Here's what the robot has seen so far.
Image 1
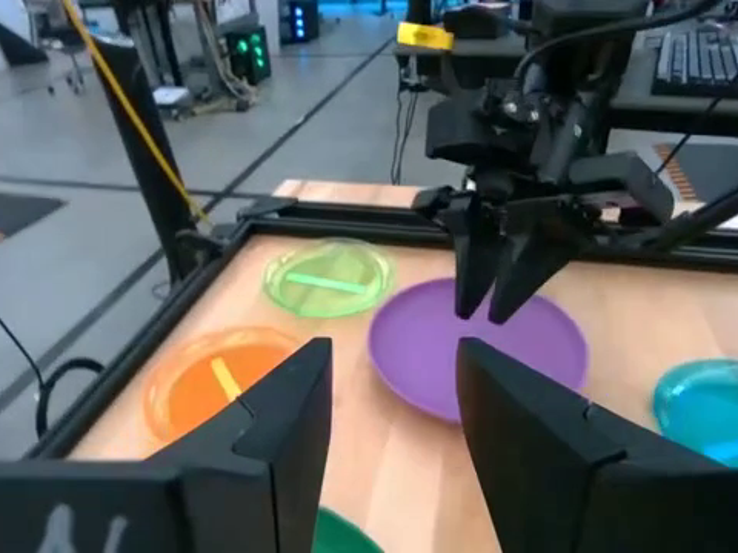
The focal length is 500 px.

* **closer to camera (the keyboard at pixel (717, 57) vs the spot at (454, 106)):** spot at (454, 106)
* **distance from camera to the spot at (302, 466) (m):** 0.07
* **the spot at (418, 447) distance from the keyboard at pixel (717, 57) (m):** 1.05
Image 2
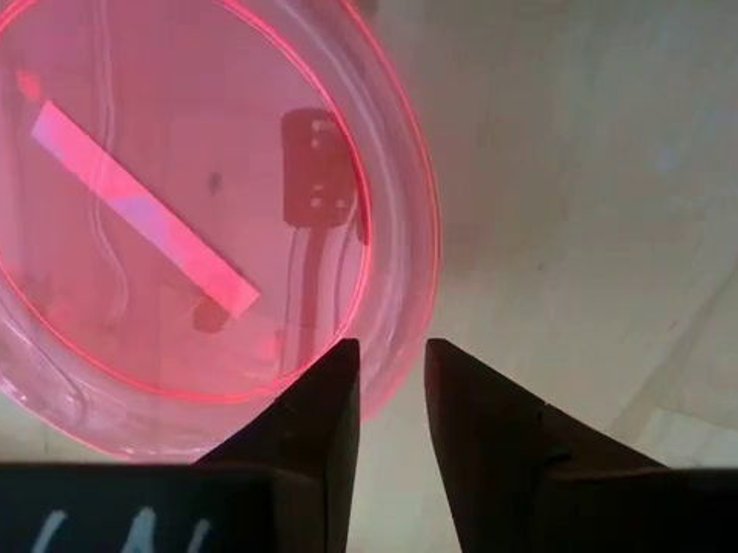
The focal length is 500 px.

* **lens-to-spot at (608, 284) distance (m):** 0.12
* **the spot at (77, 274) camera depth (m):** 0.15
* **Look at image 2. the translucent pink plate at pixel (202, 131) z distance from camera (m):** 0.12
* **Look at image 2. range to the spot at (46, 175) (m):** 0.14
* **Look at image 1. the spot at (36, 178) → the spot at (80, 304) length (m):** 1.80
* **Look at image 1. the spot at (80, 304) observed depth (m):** 2.09
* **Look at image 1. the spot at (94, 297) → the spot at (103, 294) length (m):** 0.04
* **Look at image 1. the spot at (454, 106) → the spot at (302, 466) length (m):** 0.29
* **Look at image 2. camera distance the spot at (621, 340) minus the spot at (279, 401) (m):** 0.05
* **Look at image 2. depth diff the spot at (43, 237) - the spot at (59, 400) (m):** -0.03
